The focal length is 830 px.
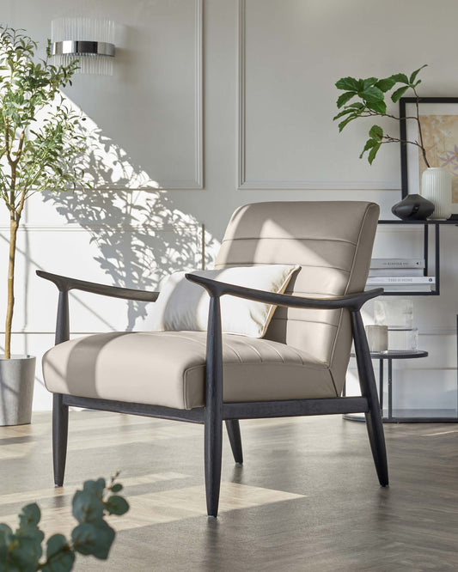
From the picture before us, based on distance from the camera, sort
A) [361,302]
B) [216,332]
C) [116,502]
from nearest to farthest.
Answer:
[116,502] → [216,332] → [361,302]

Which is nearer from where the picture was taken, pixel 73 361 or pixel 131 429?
pixel 73 361

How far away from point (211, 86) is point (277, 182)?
62 centimetres

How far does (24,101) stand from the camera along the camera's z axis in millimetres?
3725

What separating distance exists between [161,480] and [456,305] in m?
2.37

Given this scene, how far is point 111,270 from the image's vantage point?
14.3 ft

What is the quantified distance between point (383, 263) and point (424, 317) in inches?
21.0

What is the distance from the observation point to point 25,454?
2996mm

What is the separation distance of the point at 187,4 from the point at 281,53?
0.56 m

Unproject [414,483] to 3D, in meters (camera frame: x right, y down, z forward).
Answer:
(0.57, 0.60, 2.53)

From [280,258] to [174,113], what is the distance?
6.23 feet

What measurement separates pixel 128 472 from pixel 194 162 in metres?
2.10

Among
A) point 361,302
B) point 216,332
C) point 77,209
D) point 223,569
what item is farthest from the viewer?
point 77,209

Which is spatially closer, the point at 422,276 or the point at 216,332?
the point at 216,332

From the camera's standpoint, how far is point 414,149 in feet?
14.2

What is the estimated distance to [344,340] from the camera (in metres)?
2.47

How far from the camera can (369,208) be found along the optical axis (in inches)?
104

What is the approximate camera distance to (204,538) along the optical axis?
1894 millimetres

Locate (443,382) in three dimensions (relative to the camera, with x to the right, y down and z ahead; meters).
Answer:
(1.13, 0.51, 4.38)

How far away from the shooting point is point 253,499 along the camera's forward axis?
230cm

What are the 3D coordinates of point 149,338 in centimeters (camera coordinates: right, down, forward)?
(-22, 15, 231)

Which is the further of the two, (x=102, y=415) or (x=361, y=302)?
(x=102, y=415)

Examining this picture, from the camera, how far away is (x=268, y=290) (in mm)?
2561
